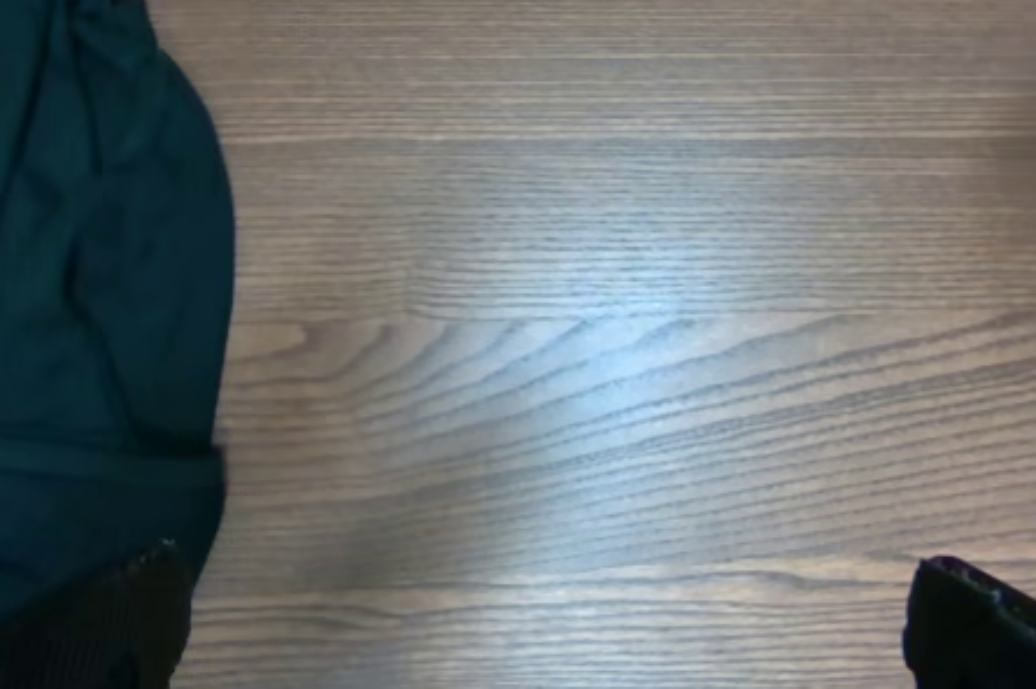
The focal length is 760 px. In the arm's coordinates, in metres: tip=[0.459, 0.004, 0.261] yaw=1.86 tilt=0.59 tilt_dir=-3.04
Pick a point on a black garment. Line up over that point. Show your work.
Black garment: at (19, 210)
Spot straight below the gripper: (478, 452)
Error right in the image ~ -0.194 m
Error up in the image ~ 0.101 m
Image right, in the arm's axes = (cos(yaw), sin(yaw)) = (cos(1.86), sin(1.86)) = (-0.285, 0.958)
Image up, in the arm's axes = (-sin(yaw), cos(yaw)) = (-0.958, -0.285)
Move = error right * image right + error up * image up = -0.194 * (-0.285, 0.958) + 0.101 * (-0.958, -0.285) = (-0.041, -0.215) m
Target = tip + move = (0.459, 0.004) + (-0.041, -0.215) = (0.418, -0.211) m
Length of the move = sqrt((-0.041)**2 + (-0.215)**2) = 0.219 m
Lined up to begin with (within 0.02 m)? 0.219 >= 0.02, so no
